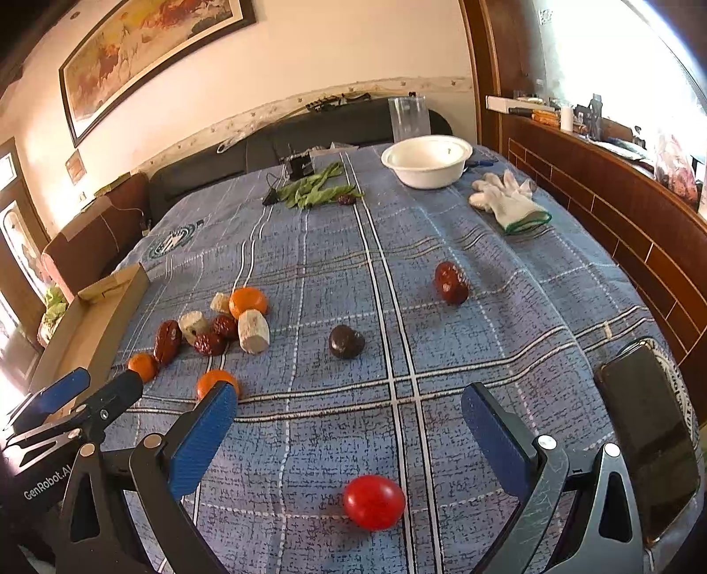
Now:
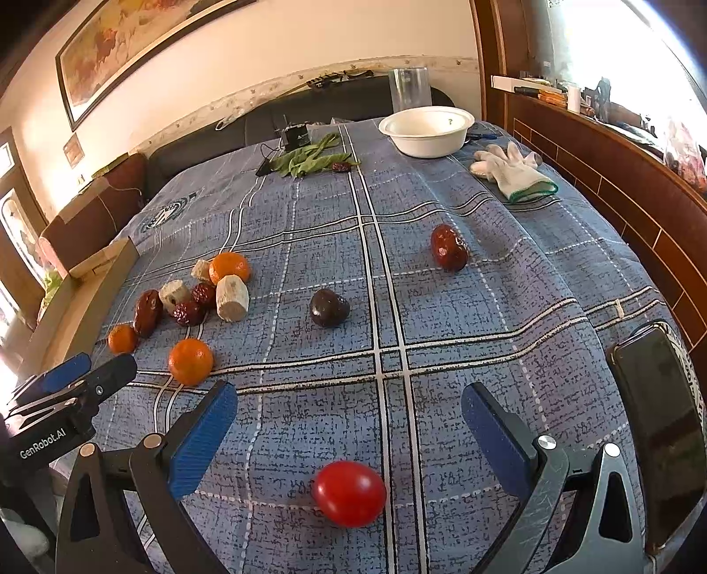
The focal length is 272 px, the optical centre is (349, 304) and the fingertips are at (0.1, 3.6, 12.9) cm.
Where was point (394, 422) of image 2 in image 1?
[408, 440]
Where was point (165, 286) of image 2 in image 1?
[184, 317]
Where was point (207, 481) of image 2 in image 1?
[240, 499]
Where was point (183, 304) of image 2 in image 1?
[205, 336]
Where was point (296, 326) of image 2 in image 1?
[316, 358]
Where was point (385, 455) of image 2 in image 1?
[402, 469]
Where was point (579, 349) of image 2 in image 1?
[567, 372]
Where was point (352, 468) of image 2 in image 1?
[374, 481]
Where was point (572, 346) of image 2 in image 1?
[561, 369]
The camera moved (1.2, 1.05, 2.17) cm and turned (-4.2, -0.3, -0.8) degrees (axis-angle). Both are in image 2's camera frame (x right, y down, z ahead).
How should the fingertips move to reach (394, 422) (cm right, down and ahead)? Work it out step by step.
Same point in image 1: (408, 440)
Lens distortion: too large to triangulate
Estimated depth ≈ 13.0 cm
Right of the camera ≈ 2.4 cm
Down from the camera ≈ 6.1 cm
Offset = (right, down, depth) - fingertips = (2.4, 6.1, 13.0) - (0.1, 3.6, 12.9) = (2.3, 2.5, 0.1) cm
Between the fingers? no
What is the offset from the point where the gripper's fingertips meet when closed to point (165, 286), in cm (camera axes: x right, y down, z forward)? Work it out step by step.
Same point in image 1: (184, 317)
Lens distortion: too large to triangulate
Estimated depth ≈ 22.2 cm
Right of the camera ≈ -17.9 cm
Down from the camera ≈ -1.8 cm
Offset = (right, down, depth) - fingertips = (-17.9, -1.8, 22.2) - (0.1, 3.6, 12.9) = (-18.0, -5.4, 9.3) cm
Between the fingers? no
